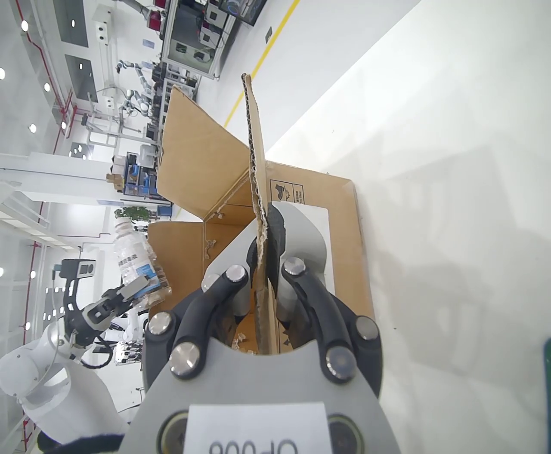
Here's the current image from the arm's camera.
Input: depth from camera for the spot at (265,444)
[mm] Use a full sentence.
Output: The z-distance from the camera to the spot at (265,444) is 45 millimeters.
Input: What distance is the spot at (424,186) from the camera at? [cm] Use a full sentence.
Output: In this image, the depth of the spot at (424,186) is roughly 22.8 centimeters.
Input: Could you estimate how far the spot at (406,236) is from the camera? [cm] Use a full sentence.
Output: From where the picture was taken, the spot at (406,236) is about 24.3 centimeters away.
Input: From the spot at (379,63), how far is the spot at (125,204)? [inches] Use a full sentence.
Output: The straight-line distance between the spot at (379,63) and the spot at (125,204) is 283.3 inches.
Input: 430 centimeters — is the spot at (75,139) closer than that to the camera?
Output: no
